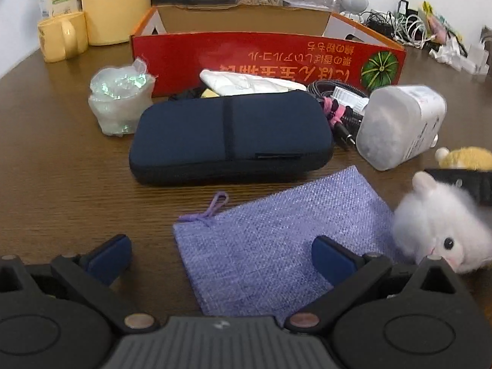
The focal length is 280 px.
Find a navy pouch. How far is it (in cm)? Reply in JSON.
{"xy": [278, 134], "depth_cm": 18.1}
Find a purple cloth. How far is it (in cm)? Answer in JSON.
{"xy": [246, 258], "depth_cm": 14.6}
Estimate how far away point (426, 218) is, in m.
0.123
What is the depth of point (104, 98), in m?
0.210
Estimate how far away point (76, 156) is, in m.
0.219
